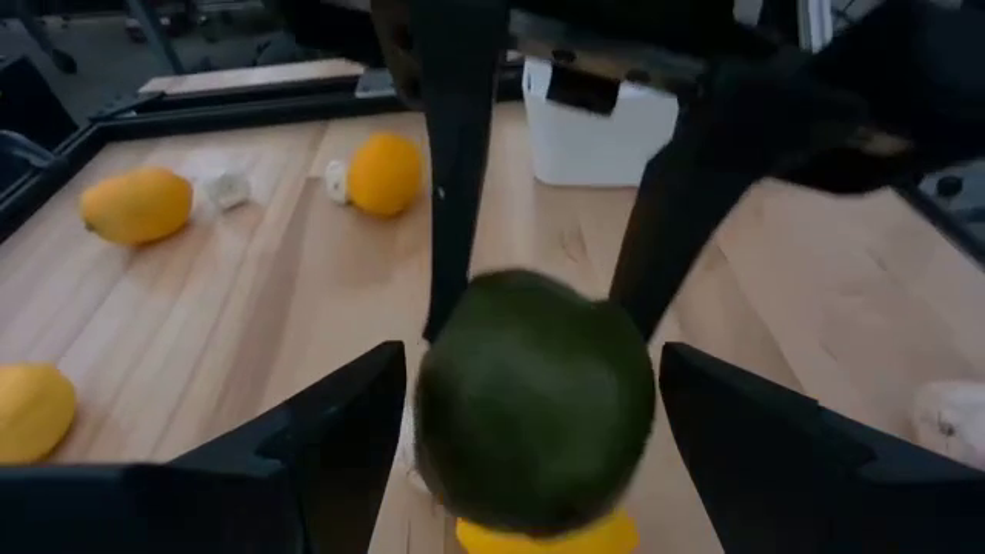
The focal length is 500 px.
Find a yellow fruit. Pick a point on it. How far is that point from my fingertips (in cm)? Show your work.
Where the fingertips would meet: pixel (542, 368), depth ~ 11.0 cm
Yellow fruit: pixel (134, 208), depth ~ 37.1 cm
Ahead = object depth - fingertip depth = 37.1 - 11.0 = 26.1 cm
Right of the fingertips ~ -28.2 cm
Down from the fingertips ~ -7.4 cm
Straight-line distance = sqrt(ahead**2 + right**2 + down**2) = sqrt(26.1**2 + (-28.2)**2 + (-7.4)**2) = 39.1 cm
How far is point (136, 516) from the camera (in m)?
0.037
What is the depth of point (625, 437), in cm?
8.5
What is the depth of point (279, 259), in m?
0.371
